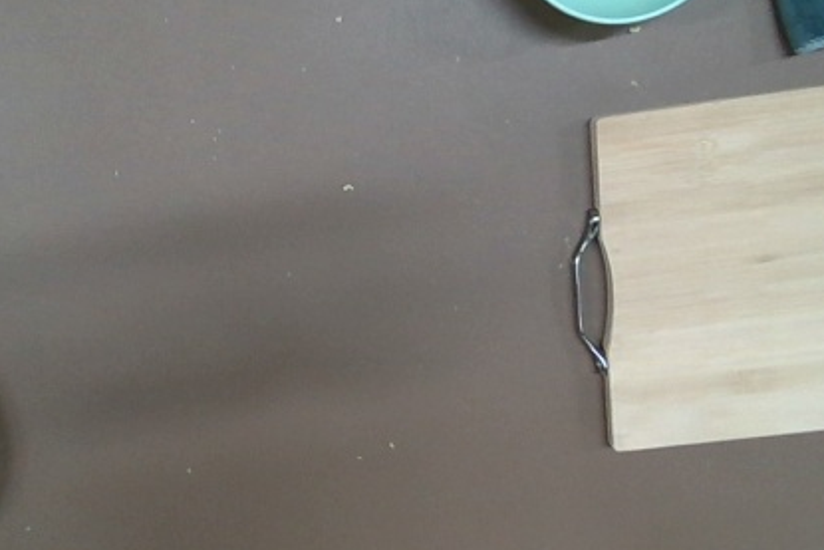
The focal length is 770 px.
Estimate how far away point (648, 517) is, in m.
0.57
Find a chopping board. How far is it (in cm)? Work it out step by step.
Location: (793, 273)
Endpoints: (774, 93), (808, 429)
Span in pixels = sqrt((808 - 774)^2 + (429 - 93)^2) = 338 px
Real span ≈ 23.6 cm
Depth = focal length * real span / span in pixels = 770 * 23.6 / 338 = 53.8 cm
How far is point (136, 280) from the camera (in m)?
0.54
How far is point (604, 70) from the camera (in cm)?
49.1
